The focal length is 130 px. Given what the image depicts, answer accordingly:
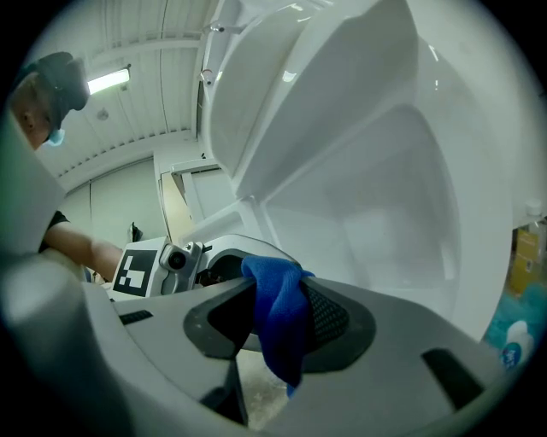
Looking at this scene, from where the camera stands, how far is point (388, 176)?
0.572 feet

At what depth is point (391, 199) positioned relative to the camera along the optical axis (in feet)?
0.603

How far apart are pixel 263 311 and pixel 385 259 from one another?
279 millimetres

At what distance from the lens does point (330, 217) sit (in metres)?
0.288

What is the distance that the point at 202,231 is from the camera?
31.9cm

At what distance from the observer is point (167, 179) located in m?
1.909

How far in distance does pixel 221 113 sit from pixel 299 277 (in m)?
0.160

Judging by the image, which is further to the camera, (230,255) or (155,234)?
(155,234)

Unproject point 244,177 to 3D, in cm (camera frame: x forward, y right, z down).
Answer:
(16.9, -4.0, -5.1)

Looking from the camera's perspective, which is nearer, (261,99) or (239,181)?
(261,99)

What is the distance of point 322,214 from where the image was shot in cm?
28.2

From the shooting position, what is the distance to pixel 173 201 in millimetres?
1884

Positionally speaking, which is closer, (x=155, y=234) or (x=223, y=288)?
(x=223, y=288)

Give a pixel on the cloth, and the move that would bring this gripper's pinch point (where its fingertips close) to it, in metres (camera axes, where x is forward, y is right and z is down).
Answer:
(278, 316), offset (-0.031, 0.009, 0.016)

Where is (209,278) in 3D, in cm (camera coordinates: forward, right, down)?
(12.3, -7.0, 6.9)

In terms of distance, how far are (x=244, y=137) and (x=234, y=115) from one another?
1.01 inches

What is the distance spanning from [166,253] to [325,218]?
28.8 cm

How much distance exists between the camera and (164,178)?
1.897 meters
